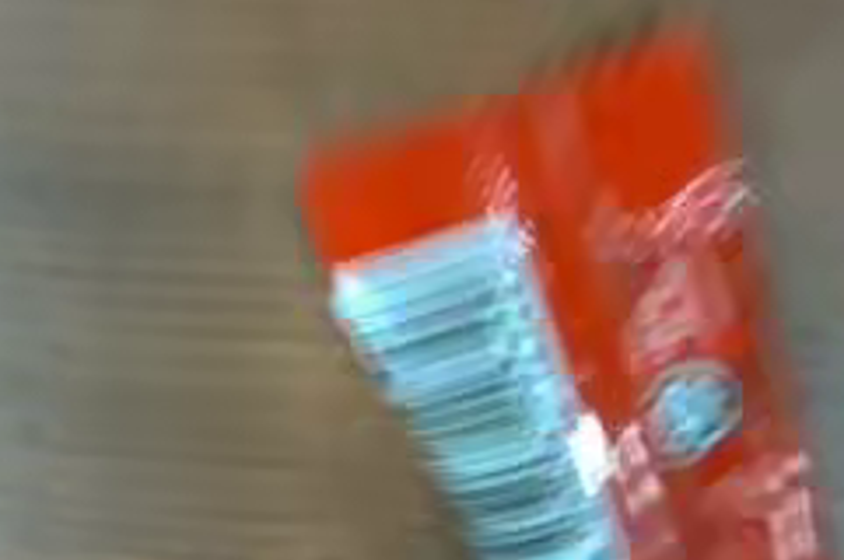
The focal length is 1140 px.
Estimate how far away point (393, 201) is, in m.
0.096
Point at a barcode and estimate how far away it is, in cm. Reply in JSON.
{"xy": [439, 306], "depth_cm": 9.6}
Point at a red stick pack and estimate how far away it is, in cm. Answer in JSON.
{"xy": [530, 225], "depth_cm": 9.4}
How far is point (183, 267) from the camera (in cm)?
10.3
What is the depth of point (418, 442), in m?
0.107
